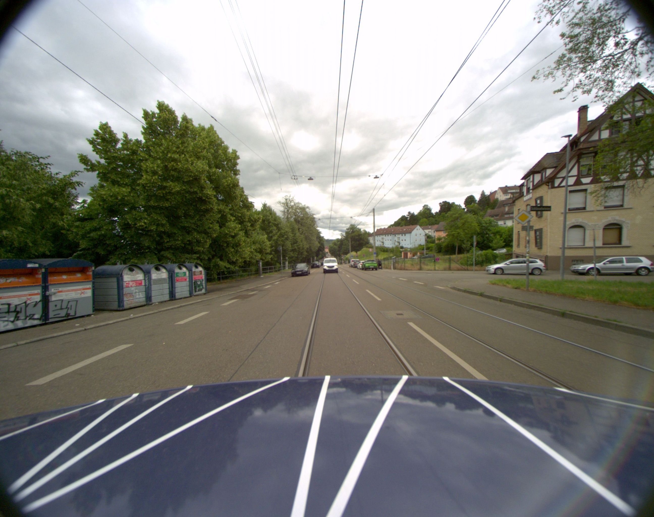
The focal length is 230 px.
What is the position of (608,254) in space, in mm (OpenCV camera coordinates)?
(24225, -584, 19868)

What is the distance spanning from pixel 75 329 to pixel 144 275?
2.97m

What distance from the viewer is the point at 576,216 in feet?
67.5

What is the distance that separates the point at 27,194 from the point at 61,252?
9582 millimetres

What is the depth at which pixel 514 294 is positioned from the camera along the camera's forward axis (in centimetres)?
906

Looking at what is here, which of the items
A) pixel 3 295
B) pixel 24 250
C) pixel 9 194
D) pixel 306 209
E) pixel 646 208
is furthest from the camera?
pixel 306 209

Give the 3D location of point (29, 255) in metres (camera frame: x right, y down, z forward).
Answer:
(-11.18, -0.20, 8.60)

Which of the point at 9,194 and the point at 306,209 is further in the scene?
the point at 306,209

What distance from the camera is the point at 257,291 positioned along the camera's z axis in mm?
14390

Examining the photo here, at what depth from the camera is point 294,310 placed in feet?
26.0

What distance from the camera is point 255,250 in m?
22.5

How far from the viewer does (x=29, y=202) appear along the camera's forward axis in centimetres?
809

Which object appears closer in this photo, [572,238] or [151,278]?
[151,278]

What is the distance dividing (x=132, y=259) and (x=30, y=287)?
23.4ft

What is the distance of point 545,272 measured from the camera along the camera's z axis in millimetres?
19151

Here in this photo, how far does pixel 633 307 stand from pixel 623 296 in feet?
7.30

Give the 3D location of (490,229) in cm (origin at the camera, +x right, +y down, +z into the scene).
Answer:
(5103, -993, 7230)

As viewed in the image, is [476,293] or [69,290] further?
[476,293]

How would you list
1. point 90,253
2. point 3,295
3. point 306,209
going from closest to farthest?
point 3,295 → point 90,253 → point 306,209

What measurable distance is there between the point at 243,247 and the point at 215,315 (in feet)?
39.9

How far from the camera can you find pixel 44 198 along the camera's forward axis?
860 centimetres

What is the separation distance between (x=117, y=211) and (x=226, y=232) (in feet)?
20.2

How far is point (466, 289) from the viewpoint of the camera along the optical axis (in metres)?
11.5
